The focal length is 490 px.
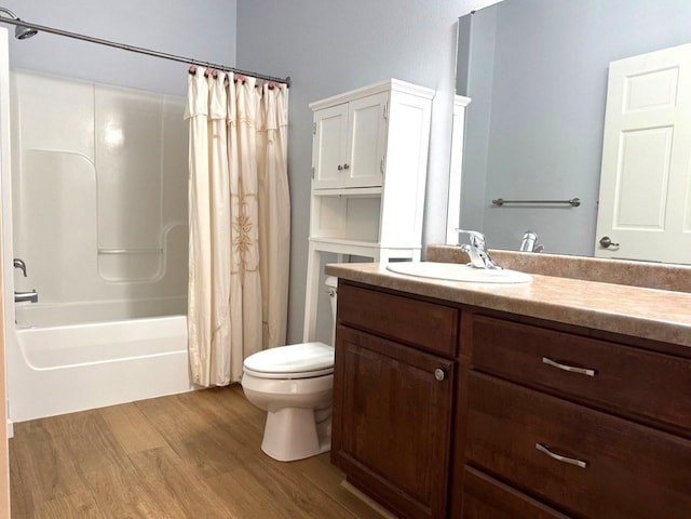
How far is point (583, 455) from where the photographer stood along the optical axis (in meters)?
1.05

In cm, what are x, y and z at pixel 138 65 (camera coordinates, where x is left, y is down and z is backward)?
(135, -126, -319)

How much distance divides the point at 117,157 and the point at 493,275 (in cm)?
262

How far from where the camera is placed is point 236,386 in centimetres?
286

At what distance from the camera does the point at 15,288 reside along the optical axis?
112 inches

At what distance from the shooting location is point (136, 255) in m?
3.31

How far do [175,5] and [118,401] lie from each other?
2.53 metres

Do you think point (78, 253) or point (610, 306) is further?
point (78, 253)

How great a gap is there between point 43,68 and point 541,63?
279 cm

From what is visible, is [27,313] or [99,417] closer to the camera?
[99,417]

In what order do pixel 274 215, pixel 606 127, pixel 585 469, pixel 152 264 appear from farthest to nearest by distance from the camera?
pixel 152 264 → pixel 274 215 → pixel 606 127 → pixel 585 469

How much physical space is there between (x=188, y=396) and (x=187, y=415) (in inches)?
10.4

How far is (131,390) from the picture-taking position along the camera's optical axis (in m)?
2.56

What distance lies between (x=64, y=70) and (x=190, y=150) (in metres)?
1.16

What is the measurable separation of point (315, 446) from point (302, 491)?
280 millimetres

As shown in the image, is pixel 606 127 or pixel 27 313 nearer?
pixel 606 127

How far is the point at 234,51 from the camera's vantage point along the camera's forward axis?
3.52 meters

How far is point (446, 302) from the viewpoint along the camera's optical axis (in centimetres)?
135

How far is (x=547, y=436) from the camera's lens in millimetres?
1113

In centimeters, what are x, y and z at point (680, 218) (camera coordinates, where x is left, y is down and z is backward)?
(-97, -12, -141)

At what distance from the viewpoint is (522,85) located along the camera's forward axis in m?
1.80

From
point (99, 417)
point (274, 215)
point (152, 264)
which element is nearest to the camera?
point (99, 417)

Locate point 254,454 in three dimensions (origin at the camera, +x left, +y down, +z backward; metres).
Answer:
(0.39, 0.82, -2.07)
